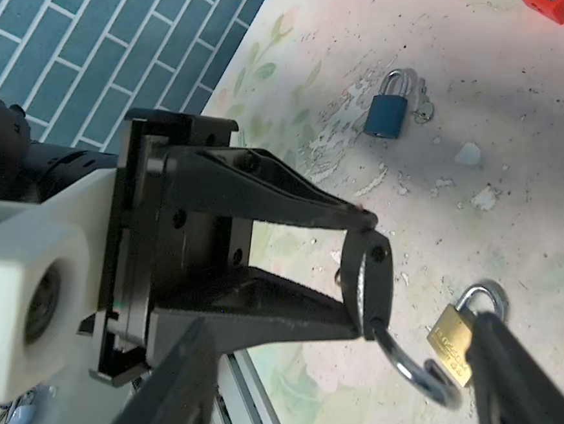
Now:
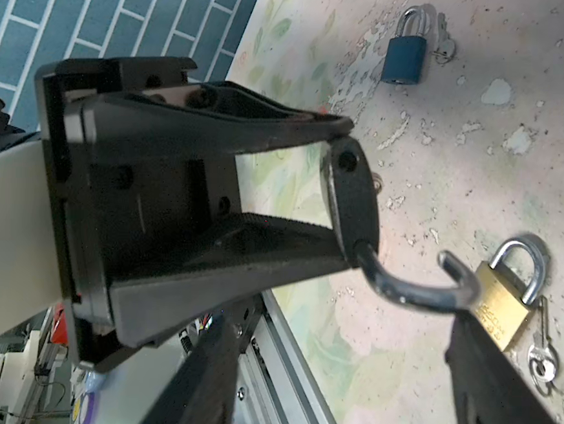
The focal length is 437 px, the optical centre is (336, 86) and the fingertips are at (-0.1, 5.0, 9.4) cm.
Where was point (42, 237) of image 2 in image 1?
[99, 255]
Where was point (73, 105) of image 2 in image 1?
[157, 151]
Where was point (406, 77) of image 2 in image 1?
[386, 132]
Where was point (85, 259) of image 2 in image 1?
[132, 281]
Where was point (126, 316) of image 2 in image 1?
[158, 339]
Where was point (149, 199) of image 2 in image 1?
[189, 239]
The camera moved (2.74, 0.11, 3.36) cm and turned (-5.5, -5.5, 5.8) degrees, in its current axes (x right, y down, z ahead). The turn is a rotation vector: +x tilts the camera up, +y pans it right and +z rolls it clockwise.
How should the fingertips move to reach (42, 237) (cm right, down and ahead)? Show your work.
Match in image 1: (99, 255)
Lens distortion: small
Corrected for the turn = (99, 255) rotated by (5.5, 5.5, -5.8) degrees = (172, 221)
Disparity in x = 172 − 42 = 130 px
Pixels from centre = 172 − 336 = -164 px
Depth = (focal length × move right − pixels from centre × move ahead) / disparity = (437 × 2.74 − (-164) × 3.36) / 130 = (1197.38 − (-551.04)) / 130 = 1748.42 / 130 = 13.4 cm
Right of the camera ≈ -9.0 cm
Down from the camera ≈ 4.4 cm
Offset = (right, down, depth) − fingertips = (-9.0, 4.4, 13.4) − (-0.1, 5.0, 9.4) = (-8.9, -0.6, 4.0) cm
If I closed now, would that point be between the fingertips? no
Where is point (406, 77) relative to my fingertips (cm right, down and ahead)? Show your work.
Match in image 1: (386, 132)
Lens distortion: small
Corrected for the turn = (386, 132) rotated by (5.5, 5.5, -5.8) degrees = (431, 83)
Disparity in x = 431 − 406 = 25 px
Pixels from centre = 431 − 336 = 95 px
Depth = (focal length × move right − pixels from centre × move ahead) / disparity = (437 × 2.74 − 95 × 3.36) / 25 = (1197.38 − 319.2) / 25 = 878.18 / 25 = 35.1 cm
Right of the camera = (x − centre x) × depth / focal length = (406 − 336) × 35.1 / 437 = 5.6 cm
Down from the camera = (y − centre y) × depth / focal length = (77 − 86) × 35.1 / 437 = -0.7 cm
Offset = (right, down, depth) − fingertips = (5.6, -0.7, 35.1) − (-0.1, 5.0, 9.4) = (5.7, -5.7, 25.7) cm
If I closed now, would that point be between the fingertips? no
